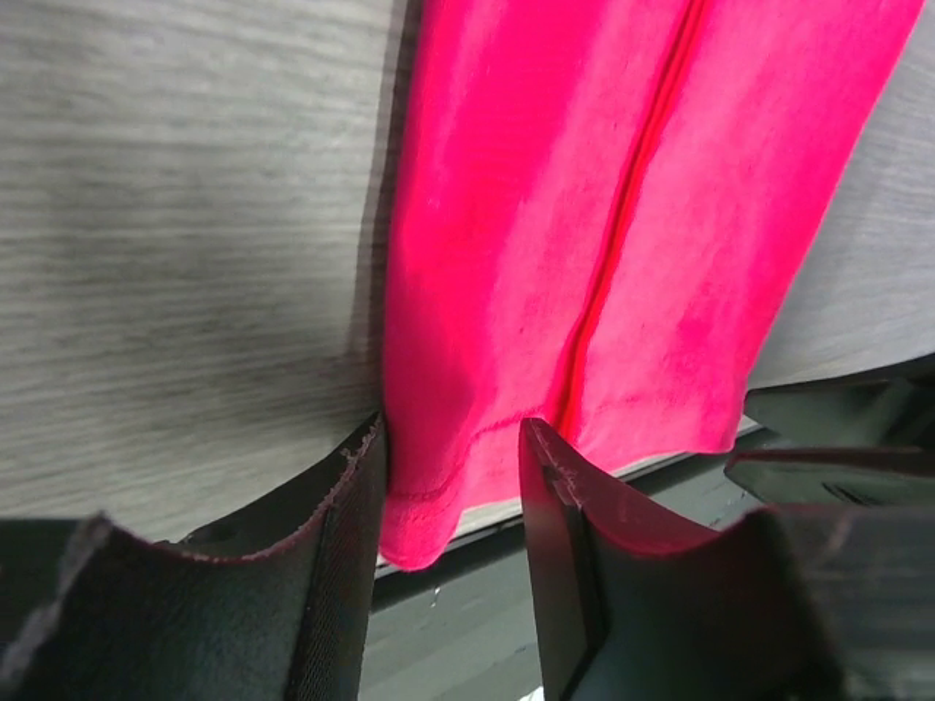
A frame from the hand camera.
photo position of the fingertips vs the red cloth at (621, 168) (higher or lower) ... lower
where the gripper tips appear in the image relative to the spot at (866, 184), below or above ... below
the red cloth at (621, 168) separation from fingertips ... 8.1 cm
